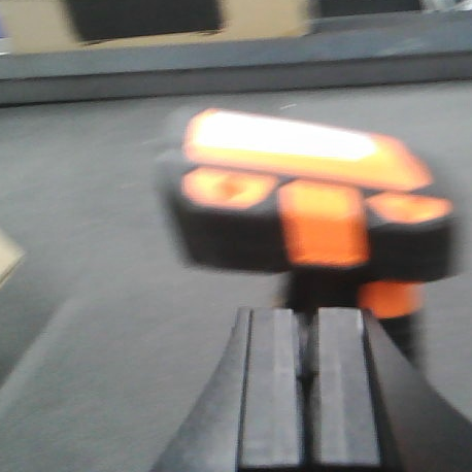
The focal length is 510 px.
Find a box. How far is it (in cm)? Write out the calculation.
Pixel: (49, 13)
Edges: (0, 14), (307, 14)
Size in the image = 307 - 0 = 307 px
Real size ≈ 45.9 cm
Distance = focal length · real size / size in the image = 510 · 45.9 / 307 = 76.3 cm
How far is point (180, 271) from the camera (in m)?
0.41
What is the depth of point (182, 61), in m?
0.75
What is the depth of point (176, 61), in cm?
75.3
